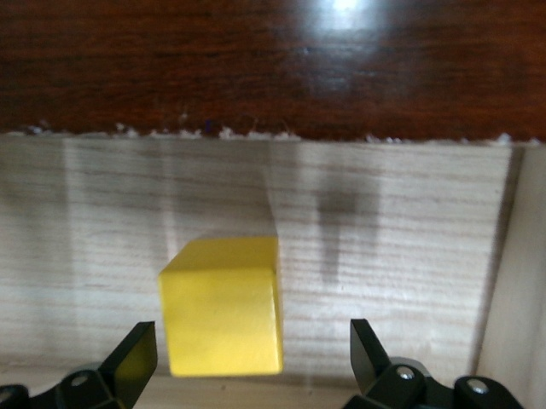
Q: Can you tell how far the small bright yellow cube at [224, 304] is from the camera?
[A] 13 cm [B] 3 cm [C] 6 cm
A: A
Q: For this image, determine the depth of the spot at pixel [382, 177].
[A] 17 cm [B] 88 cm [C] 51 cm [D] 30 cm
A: A
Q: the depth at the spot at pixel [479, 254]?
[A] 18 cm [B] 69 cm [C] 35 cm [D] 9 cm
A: A
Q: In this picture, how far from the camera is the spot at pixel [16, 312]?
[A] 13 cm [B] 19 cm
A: B
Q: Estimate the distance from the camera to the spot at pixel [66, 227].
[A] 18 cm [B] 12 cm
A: A
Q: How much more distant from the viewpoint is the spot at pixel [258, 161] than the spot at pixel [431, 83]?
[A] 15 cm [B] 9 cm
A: B
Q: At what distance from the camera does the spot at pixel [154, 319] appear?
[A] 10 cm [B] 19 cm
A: B
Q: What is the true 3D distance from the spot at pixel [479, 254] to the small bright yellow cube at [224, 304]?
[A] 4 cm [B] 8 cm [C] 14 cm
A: C
